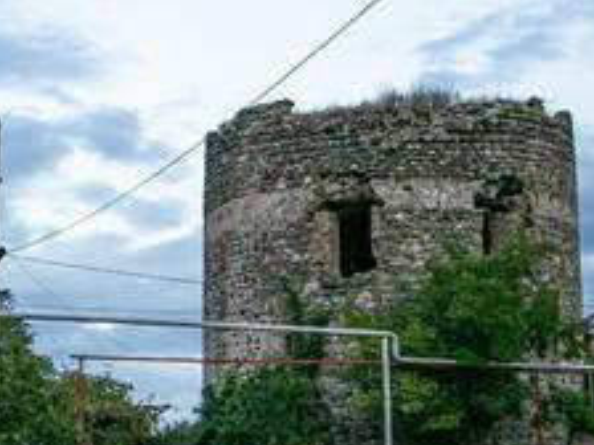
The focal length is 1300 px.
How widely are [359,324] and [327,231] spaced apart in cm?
249

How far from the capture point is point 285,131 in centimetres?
2658

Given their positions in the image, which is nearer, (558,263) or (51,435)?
(51,435)

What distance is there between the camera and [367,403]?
22715mm

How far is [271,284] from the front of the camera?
26.2m

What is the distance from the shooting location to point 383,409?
22874mm

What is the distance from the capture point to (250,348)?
26.4 meters

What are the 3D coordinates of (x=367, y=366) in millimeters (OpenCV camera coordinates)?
(1177, 2503, 22983)

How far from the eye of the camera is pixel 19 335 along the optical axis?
16.2m

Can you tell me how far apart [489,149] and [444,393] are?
5644 mm

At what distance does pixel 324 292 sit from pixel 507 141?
462 cm

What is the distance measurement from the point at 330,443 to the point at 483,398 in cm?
309

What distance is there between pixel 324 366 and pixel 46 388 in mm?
9600

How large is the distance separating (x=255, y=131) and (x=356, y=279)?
3769 mm

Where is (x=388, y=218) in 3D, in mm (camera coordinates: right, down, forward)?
(1696, -63, 25740)

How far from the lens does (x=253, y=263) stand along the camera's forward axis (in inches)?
1046

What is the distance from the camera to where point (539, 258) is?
2449cm

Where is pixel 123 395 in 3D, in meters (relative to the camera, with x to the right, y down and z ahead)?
(-3.06, 3.09, 22.95)

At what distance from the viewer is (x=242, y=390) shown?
24.2m

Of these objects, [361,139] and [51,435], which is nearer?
[51,435]
